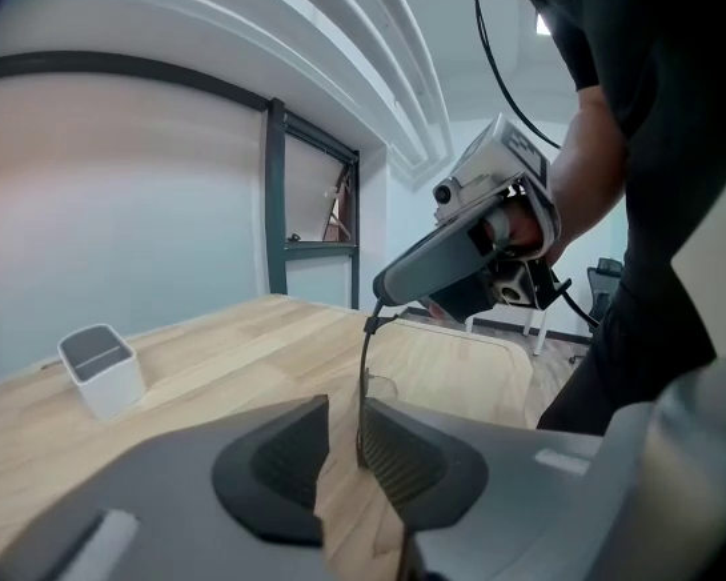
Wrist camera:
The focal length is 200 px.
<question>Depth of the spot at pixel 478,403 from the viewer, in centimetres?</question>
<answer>around 22.3 centimetres</answer>
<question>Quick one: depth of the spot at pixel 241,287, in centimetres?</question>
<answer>around 98.8 centimetres</answer>
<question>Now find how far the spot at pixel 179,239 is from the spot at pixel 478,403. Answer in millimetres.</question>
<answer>around 1119 millimetres</answer>
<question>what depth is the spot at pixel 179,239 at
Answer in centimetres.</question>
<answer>around 66.4 centimetres</answer>
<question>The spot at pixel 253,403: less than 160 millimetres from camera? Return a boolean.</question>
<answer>false</answer>
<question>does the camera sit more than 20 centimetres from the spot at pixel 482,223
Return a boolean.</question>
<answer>false</answer>
